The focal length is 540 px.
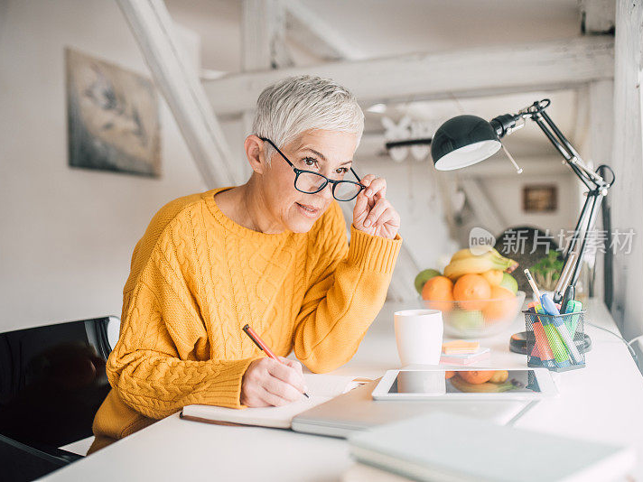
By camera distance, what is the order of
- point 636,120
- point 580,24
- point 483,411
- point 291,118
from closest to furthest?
point 483,411 → point 291,118 → point 636,120 → point 580,24

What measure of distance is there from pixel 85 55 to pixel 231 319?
2071 mm

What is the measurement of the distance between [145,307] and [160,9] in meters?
1.41

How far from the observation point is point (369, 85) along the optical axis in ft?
7.48

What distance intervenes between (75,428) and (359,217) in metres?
0.90

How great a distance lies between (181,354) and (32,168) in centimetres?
172

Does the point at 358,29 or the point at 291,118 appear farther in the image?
the point at 358,29

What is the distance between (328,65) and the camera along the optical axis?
234 centimetres

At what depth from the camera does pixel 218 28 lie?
3121 mm

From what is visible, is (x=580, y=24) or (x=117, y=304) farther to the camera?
(x=117, y=304)

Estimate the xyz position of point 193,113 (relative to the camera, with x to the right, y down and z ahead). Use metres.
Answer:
(-0.51, -0.51, 2.16)

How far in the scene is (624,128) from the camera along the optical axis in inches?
64.1

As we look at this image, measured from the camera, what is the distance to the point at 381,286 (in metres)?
1.21

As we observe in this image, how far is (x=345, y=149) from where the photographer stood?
1204mm

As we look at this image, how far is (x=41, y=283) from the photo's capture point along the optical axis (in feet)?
8.07

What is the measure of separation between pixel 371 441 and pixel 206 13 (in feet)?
9.23

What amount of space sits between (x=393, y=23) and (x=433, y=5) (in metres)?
0.30

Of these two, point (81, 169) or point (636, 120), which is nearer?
point (636, 120)

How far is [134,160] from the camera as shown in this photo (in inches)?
116

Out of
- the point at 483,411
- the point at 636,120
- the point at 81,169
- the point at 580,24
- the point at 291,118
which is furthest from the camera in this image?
the point at 81,169

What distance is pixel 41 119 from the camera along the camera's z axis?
2.44 meters

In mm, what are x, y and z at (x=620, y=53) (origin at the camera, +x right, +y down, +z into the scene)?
(875, -548, 1609)

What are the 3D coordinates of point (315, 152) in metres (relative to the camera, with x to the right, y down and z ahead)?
(-0.01, -0.19, 1.18)
